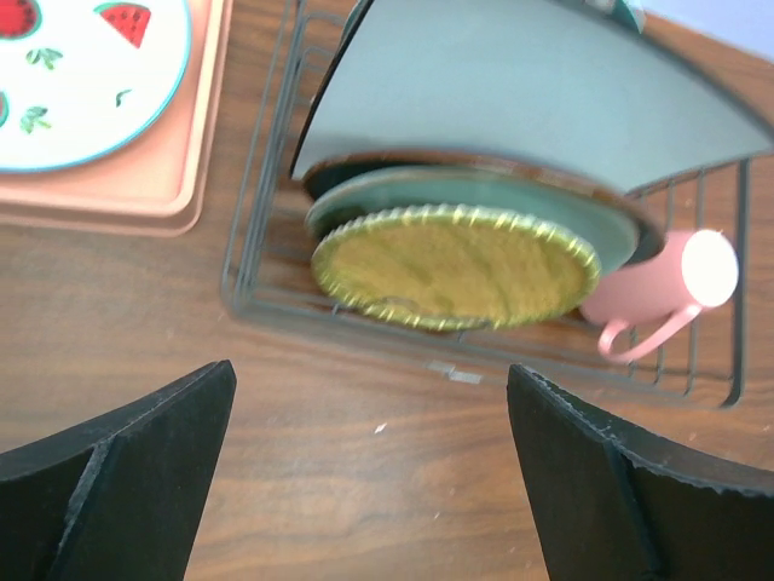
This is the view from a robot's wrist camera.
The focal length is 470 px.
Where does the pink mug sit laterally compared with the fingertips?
23.0 cm to the right
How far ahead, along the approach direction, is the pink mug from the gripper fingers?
15.8 cm
